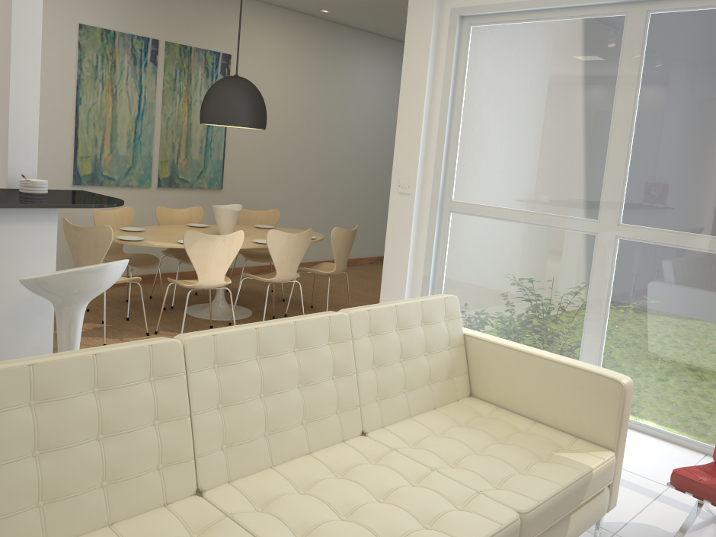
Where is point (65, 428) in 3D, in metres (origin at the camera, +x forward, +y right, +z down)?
(1.90, -0.82, 0.45)

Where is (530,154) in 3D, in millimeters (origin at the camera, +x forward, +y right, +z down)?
(4692, 1204, -799)

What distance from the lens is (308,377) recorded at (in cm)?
258

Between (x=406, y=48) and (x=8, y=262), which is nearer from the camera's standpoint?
(x=8, y=262)

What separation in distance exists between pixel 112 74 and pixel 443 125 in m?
3.41

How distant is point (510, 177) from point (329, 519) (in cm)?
326

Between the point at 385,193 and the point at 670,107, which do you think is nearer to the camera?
the point at 670,107

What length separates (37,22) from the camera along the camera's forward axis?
11.7ft

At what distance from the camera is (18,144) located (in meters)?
3.62

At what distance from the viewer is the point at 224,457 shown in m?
2.28

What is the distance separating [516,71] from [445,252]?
4.70 ft

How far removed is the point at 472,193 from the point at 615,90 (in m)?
1.24

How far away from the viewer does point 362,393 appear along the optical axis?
278 cm

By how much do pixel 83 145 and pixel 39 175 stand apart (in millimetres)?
496

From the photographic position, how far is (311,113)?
8.43 m

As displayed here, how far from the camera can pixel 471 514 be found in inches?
88.8

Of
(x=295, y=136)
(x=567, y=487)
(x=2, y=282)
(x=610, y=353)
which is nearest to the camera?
(x=567, y=487)

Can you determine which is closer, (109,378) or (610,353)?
(109,378)

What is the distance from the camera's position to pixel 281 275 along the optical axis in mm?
5639

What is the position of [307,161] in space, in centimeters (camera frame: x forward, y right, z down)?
(852, -64, -136)

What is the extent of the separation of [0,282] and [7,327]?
0.74 ft

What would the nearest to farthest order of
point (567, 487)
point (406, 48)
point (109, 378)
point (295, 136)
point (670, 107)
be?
1. point (109, 378)
2. point (567, 487)
3. point (670, 107)
4. point (406, 48)
5. point (295, 136)

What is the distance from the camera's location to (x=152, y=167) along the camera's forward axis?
6.96 m
